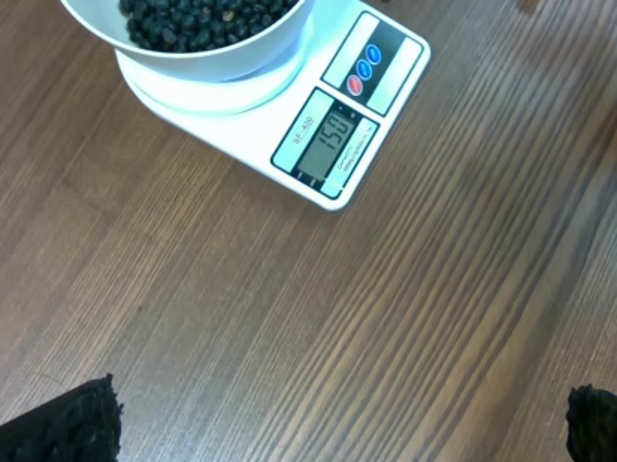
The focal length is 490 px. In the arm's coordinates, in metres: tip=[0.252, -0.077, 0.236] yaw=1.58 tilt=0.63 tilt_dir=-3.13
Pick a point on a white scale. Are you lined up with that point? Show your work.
White scale: pixel (299, 118)
Where the gripper would land if lowered straight down: (352, 346)
Error right in the picture: about -0.041 m
Error up in the picture: about 0.159 m
Picture right, in the arm's axes = (cos(yaw), sin(yaw)) = (cos(1.58), sin(1.58)) = (-0.009, 1.000)
Picture up, in the arm's axes = (-sin(yaw), cos(yaw)) = (-1.000, -0.009)
Move = error right * picture right + error up * picture up = -0.041 * (-0.009, 1.000) + 0.159 * (-1.000, -0.009) = (-0.159, -0.042) m
Goal = tip + move = (0.252, -0.077) + (-0.159, -0.042) = (0.093, -0.119) m
Distance to move = sqrt((-0.159)^2 + (-0.042)^2) = 0.164 m
Lined up (within 0.02 m)? 0.164 >= 0.02, so no
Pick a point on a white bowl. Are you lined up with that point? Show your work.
White bowl: pixel (239, 62)
Where the gripper would land if lowered straight down: (352, 346)
Error right in the picture: about -0.069 m
Error up in the picture: about 0.169 m
Picture right, in the arm's axes = (cos(yaw), sin(yaw)) = (cos(1.58), sin(1.58)) = (-0.009, 1.000)
Picture up, in the arm's axes = (-sin(yaw), cos(yaw)) = (-1.000, -0.009)
Move = error right * picture right + error up * picture up = -0.069 * (-0.009, 1.000) + 0.169 * (-1.000, -0.009) = (-0.168, -0.071) m
Goal = tip + move = (0.252, -0.077) + (-0.168, -0.071) = (0.084, -0.148) m
Distance to move = sqrt((-0.168)^2 + (-0.071)^2) = 0.182 m
Lined up (within 0.02 m)? 0.182 >= 0.02, so no
